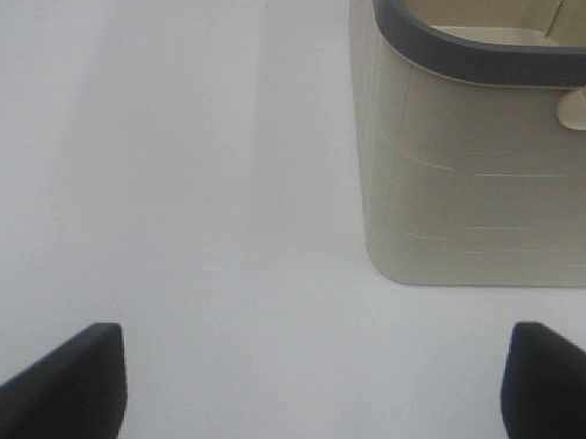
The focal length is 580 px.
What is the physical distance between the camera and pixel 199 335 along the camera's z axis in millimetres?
387

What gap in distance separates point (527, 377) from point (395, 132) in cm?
21.4

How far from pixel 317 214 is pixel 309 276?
5.6 centimetres

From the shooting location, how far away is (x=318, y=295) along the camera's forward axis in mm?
406

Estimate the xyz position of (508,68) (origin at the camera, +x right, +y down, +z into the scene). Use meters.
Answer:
(0.091, -0.064, 0.245)

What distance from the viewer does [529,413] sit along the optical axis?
10.9 centimetres

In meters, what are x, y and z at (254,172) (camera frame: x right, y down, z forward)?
(-0.031, -0.038, 0.473)

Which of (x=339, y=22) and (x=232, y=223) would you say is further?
(x=339, y=22)

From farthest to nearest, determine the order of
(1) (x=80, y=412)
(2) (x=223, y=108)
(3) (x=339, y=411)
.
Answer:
(2) (x=223, y=108) > (3) (x=339, y=411) > (1) (x=80, y=412)

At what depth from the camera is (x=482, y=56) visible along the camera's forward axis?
24.2cm

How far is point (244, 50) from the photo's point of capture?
56.8cm

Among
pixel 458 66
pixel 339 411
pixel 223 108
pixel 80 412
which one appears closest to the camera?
pixel 80 412

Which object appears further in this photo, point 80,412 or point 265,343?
point 265,343

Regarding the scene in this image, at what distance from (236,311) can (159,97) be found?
8.92 inches

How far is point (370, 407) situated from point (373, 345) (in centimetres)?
4.1

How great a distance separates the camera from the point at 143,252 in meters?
0.42

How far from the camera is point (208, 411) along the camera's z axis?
0.36m

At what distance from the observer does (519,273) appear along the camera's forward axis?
39.5 cm

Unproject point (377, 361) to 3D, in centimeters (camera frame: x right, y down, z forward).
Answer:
(5.5, 9.1, 37.7)

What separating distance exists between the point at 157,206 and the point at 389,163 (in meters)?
0.20

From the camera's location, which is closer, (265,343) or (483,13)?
(265,343)

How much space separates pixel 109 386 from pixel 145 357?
27.7cm

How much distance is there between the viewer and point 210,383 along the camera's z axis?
36.7 cm
